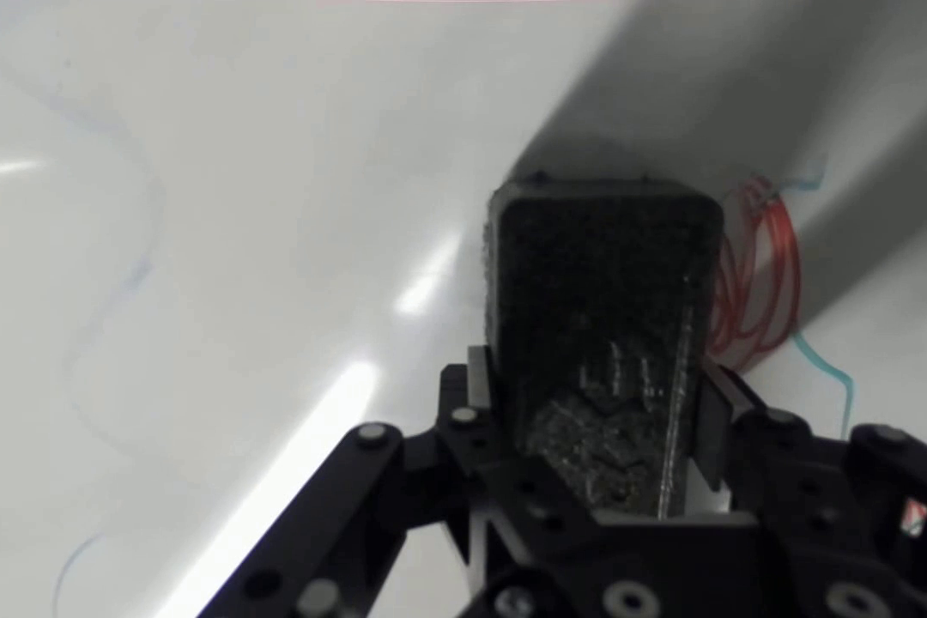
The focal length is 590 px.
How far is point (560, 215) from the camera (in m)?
0.130
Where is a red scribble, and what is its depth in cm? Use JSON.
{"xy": [744, 336], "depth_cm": 16.4}
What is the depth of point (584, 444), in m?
0.143
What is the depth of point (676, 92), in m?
0.147
